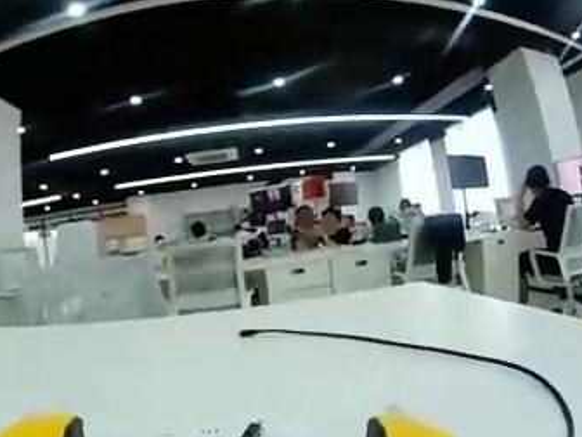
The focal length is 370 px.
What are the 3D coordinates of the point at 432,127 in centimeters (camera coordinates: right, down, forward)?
(248.7, -157.3, 591.6)

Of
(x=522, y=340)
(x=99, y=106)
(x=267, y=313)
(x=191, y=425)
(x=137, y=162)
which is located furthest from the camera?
(x=137, y=162)

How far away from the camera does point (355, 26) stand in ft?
11.33

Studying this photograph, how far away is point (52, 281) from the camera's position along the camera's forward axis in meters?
0.90

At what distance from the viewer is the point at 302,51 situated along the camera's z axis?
3.83 meters

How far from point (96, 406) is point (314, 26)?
12.507 feet

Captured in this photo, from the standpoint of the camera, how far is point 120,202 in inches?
195.81

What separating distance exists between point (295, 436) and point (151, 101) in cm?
468.2

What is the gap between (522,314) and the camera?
0.52 meters

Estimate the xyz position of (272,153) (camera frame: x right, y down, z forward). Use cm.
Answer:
(-26.0, -98.6, 552.1)

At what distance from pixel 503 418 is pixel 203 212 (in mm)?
5362

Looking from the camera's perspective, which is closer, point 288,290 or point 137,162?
point 288,290

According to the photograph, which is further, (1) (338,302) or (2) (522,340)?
(1) (338,302)

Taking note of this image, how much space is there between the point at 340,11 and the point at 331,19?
16.5 cm

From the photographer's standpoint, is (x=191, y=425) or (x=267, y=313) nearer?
(x=191, y=425)

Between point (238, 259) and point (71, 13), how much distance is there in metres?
2.04

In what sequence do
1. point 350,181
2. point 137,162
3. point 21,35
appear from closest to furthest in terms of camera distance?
1. point 21,35
2. point 137,162
3. point 350,181

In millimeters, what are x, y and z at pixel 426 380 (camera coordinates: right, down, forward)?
(157, 173, 359)

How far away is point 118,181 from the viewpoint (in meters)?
4.81

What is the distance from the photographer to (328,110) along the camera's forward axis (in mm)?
5349

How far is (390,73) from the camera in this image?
452.0cm

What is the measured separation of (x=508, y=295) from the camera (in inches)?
98.33

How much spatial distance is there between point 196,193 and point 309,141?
75.27 inches
